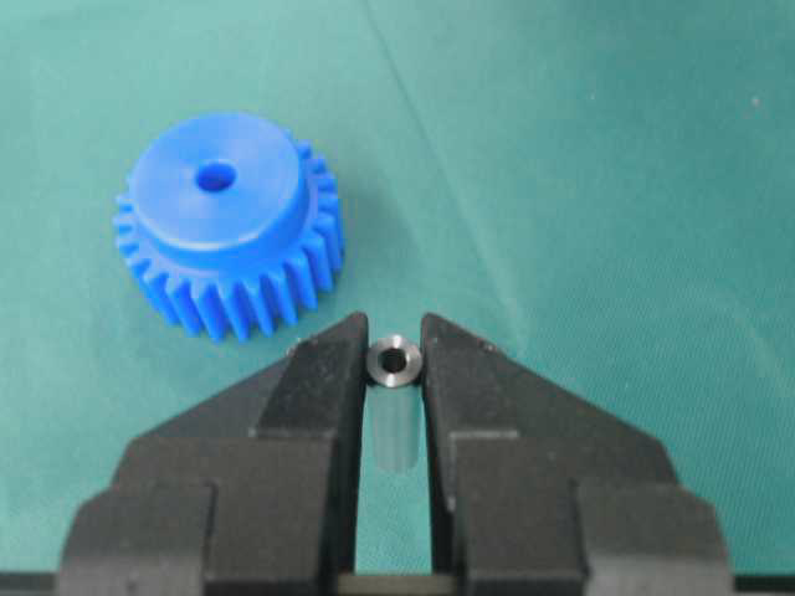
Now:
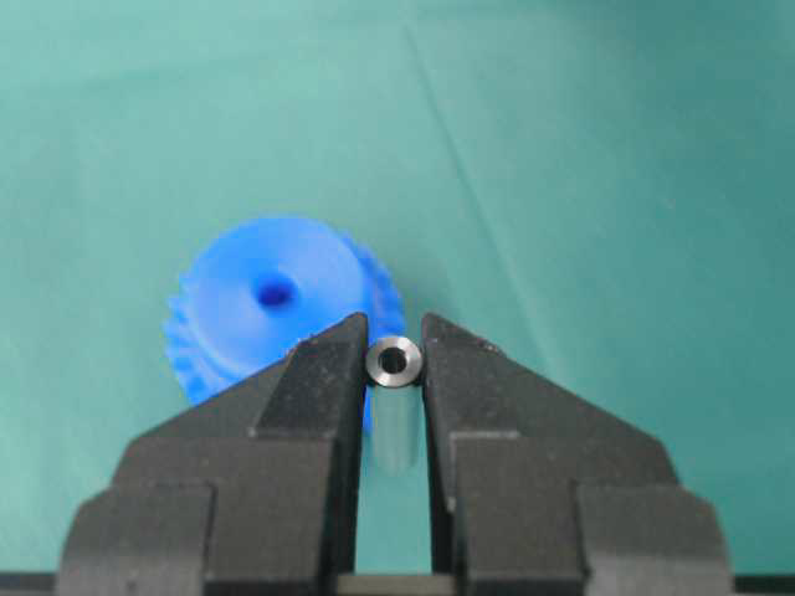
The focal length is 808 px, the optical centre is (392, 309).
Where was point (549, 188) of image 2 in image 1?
[484, 98]
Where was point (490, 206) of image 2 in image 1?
[427, 115]
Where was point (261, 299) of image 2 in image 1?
[203, 186]
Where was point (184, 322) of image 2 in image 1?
[130, 210]
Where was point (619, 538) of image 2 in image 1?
on the gripper
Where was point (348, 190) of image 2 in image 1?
[293, 104]
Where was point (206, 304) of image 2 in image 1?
[152, 192]
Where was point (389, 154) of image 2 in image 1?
[332, 70]
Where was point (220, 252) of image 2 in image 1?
[165, 146]
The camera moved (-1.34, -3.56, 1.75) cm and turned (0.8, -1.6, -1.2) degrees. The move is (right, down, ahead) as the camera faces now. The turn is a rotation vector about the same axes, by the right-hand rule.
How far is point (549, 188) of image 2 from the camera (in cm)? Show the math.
Same point in image 1: (484, 98)
Lens distortion: small
Corrected for the turn = (484, 98) rotated by (-0.8, 1.6, 1.2) degrees = (511, 111)
Parallax in y = 111 − 188 = -77 px
Pixels from centre = 111 − 309 = -198 px
Depth = (focal length × move down − pixels from centre × move ahead) ÷ parallax = (808 × (-3.56) − (-198) × 1.75) ÷ (-77) = (-2876.48 − (-346.5)) ÷ (-77) = -2529.98 ÷ (-77) = 32.9 cm
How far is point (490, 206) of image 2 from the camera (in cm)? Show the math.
Same point in image 1: (427, 115)
Lens distortion: small
Corrected for the turn = (427, 115) rotated by (-0.8, 1.6, 1.2) degrees = (453, 128)
Parallax in y = 128 − 206 = -78 px
Pixels from centre = 128 − 309 = -181 px
Depth = (focal length × move down − pixels from centre × move ahead) ÷ parallax = (808 × (-3.56) − (-181) × 1.75) ÷ (-78) = (-2876.48 − (-316.75)) ÷ (-78) = -2559.73 ÷ (-78) = 32.8 cm
